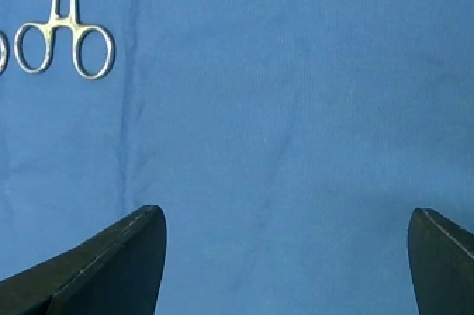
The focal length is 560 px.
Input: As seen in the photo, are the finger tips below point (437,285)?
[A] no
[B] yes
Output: [A] no
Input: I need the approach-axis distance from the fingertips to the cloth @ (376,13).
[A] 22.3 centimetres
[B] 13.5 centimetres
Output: [B] 13.5 centimetres
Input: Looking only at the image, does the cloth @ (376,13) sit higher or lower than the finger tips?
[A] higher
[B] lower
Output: [A] higher
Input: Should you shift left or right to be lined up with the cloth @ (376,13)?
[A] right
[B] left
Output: [A] right
